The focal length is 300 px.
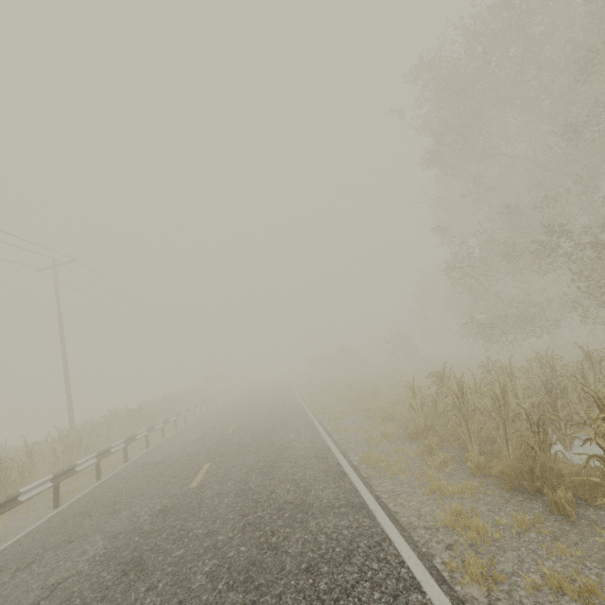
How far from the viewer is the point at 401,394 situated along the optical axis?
1438 cm

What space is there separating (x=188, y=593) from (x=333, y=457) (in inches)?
186

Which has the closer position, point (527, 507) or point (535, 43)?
point (527, 507)

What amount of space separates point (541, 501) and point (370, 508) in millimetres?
2579

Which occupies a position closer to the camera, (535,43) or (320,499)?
(320,499)

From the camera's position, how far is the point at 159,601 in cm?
358

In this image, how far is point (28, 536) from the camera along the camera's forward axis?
6.37 meters

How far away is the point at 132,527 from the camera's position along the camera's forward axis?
567 centimetres

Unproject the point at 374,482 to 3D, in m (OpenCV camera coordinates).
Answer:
(1.48, 3.70, 6.21)

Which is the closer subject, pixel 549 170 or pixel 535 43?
pixel 535 43

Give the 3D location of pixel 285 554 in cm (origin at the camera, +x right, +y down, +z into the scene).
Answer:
(-24, 341, 409)

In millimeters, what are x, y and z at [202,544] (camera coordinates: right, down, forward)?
(-1525, 3707, 4625)

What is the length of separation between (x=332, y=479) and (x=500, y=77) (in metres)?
17.3

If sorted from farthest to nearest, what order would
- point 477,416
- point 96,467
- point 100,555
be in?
point 96,467
point 477,416
point 100,555

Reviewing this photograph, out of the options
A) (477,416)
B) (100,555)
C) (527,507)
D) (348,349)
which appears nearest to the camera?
(527,507)

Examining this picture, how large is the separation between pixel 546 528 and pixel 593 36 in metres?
15.3

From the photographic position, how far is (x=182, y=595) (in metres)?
3.62

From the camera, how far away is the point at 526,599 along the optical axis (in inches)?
120

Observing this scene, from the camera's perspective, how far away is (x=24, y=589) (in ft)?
14.3

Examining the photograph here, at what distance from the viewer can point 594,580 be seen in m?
3.12

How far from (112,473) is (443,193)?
26890mm
